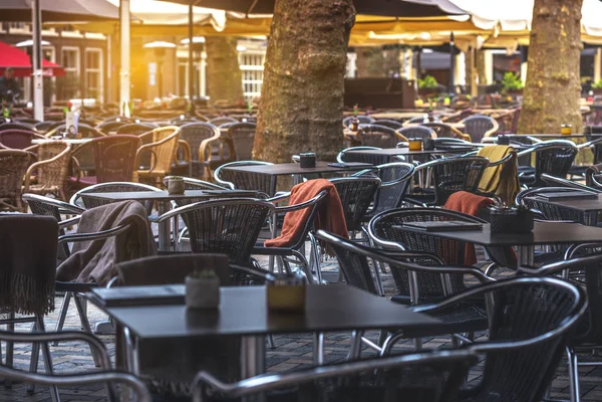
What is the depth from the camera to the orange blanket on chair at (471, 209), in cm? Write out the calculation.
Edge pixels: (486, 196), (465, 265)
True size across the view ≈ 31.3 cm
Size in the image = √((486 − 465)² + (265 − 196)²) = 72 px
Focal length ≈ 1830 px
Distance = focal length × true size / size in the image = 1830 × 31.3 / 72 = 795.5 cm
